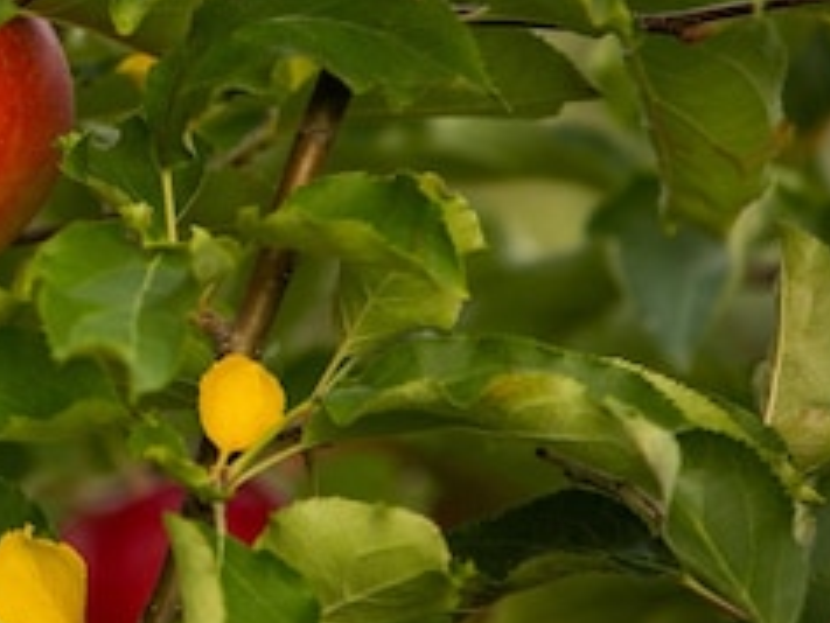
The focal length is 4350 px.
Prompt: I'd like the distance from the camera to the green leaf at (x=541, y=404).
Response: Approx. 86.8 cm.

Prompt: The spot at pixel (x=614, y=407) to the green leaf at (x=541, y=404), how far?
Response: Approx. 1.8 cm.

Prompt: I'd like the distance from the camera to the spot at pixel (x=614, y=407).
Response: Approx. 85.4 cm.

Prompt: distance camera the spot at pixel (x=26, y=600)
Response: Approx. 90.9 cm.

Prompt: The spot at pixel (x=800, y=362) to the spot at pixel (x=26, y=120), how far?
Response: Approx. 18.2 cm.

